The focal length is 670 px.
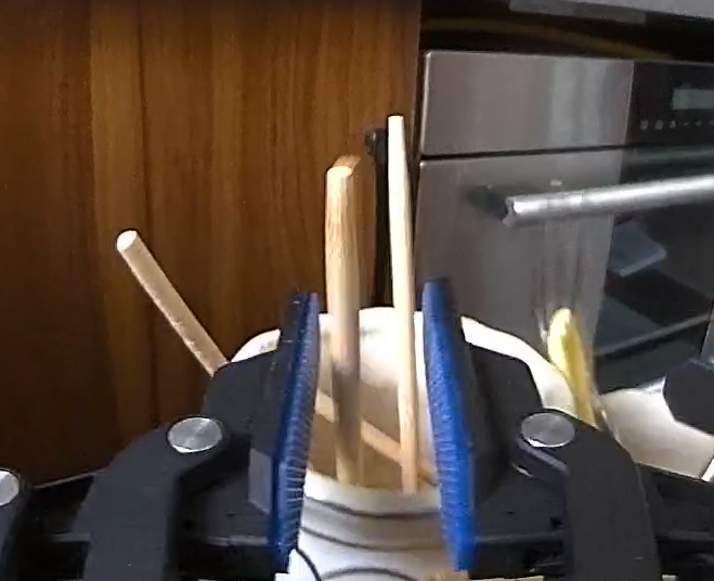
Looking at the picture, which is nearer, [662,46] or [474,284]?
[474,284]

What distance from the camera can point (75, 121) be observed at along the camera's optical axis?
0.360 metres

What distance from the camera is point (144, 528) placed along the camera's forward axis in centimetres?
7.0

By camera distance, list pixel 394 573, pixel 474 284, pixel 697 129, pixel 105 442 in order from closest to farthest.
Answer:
pixel 394 573
pixel 105 442
pixel 474 284
pixel 697 129

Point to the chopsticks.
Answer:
(342, 294)

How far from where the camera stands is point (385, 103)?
1.411 feet

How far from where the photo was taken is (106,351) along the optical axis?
428 millimetres

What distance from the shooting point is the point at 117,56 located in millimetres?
354

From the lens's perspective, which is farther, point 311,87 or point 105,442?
point 105,442

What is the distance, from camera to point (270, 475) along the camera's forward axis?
8.1 centimetres

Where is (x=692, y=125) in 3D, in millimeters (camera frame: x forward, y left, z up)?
(559, -318, 143)

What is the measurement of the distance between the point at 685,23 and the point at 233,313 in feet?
1.851

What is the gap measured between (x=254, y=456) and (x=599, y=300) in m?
0.559

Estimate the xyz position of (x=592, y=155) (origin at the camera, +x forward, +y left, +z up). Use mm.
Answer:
(520, -195, 106)

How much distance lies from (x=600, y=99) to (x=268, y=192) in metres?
0.282

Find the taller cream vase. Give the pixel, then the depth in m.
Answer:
(375,554), 0.132 m

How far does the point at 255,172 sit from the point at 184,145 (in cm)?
4.9

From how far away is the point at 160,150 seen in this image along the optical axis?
387 mm

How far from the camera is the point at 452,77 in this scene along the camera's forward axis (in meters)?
0.442
